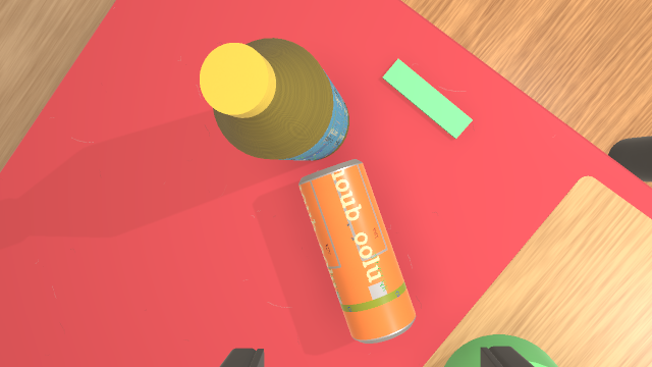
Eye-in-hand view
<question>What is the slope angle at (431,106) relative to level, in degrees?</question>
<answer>0°.</answer>
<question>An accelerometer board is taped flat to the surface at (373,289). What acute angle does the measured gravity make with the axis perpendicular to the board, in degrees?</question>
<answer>11°.</answer>
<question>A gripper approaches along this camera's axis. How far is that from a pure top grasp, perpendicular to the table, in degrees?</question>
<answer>8°.</answer>
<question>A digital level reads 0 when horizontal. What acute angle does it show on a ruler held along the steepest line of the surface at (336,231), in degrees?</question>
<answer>15°.</answer>
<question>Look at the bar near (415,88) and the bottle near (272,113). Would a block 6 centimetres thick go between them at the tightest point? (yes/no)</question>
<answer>No.</answer>
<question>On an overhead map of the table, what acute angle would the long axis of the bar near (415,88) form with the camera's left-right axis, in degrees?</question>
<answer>40°.</answer>
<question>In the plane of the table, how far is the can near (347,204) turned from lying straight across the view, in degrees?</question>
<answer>70°.</answer>
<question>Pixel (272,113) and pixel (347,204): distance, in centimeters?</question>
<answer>13 centimetres.</answer>
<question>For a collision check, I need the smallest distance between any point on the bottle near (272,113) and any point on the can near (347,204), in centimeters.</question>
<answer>1 centimetre.</answer>
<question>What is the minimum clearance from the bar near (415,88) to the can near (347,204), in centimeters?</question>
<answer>7 centimetres.</answer>
